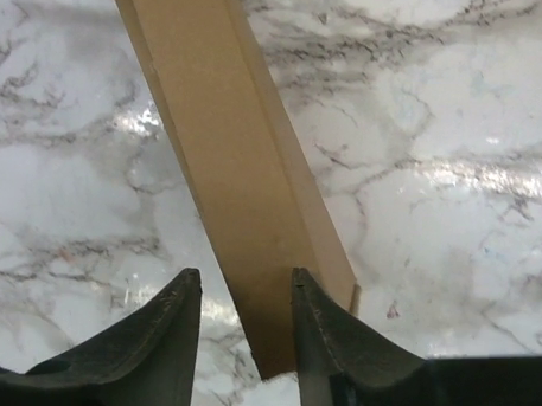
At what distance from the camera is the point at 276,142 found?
0.154m

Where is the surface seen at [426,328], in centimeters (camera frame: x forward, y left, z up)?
(27.3, -9.2, -7.4)

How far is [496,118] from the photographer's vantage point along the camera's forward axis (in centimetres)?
26.9

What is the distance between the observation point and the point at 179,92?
15.4 centimetres

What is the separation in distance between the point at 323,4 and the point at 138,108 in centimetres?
13.6

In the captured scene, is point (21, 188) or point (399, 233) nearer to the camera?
point (399, 233)

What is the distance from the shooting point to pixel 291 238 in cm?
15.2

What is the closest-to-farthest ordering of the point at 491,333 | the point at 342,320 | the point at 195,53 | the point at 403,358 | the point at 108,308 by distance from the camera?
the point at 403,358
the point at 342,320
the point at 195,53
the point at 491,333
the point at 108,308

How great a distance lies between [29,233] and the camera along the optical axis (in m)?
0.324

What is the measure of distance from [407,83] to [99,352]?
0.246 m

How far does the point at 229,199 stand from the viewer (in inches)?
6.01

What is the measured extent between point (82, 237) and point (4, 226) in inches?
2.49

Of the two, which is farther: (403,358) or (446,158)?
(446,158)

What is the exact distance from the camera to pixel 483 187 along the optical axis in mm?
269

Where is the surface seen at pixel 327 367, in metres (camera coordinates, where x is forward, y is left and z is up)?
(0.073, -0.009, -0.026)

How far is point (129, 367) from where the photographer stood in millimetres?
74

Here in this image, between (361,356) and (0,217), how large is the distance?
326mm

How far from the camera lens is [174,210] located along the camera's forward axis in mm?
304

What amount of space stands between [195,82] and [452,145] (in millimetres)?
177

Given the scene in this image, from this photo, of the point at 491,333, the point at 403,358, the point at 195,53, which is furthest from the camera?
the point at 491,333

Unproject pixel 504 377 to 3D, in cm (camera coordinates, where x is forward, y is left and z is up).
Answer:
(3.3, -1.7, -1.3)

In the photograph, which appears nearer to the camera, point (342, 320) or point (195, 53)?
point (342, 320)

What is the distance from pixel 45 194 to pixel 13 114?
0.063 meters
